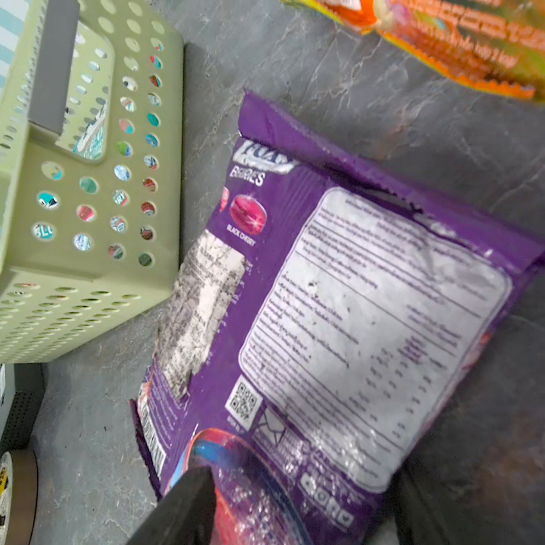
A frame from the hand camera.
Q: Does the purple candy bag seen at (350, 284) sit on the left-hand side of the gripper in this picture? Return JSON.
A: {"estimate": false}
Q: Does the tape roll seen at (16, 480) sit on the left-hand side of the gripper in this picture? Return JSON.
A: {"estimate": true}
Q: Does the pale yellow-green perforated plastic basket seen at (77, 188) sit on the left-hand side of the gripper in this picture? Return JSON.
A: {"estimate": true}
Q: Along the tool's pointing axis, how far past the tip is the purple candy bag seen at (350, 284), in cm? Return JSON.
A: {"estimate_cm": 2.9}
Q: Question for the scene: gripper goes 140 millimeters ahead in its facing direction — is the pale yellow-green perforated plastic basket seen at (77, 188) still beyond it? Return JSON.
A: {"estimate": false}
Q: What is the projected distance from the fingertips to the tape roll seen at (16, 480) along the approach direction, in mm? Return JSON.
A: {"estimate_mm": 157}
